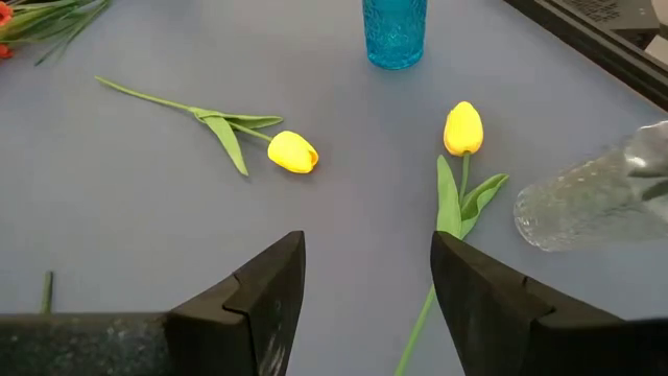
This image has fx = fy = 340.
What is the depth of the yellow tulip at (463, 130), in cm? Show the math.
Actual size ~ 4.8 cm
Edges: (463, 101), (463, 155)
Apparent size = 155 - 101 = 54 px
Depth = focal length * actual size / apparent size = 340 * 4.8 / 54 = 30.2 cm
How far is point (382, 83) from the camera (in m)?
0.36
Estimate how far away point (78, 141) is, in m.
0.39
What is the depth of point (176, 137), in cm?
36.8
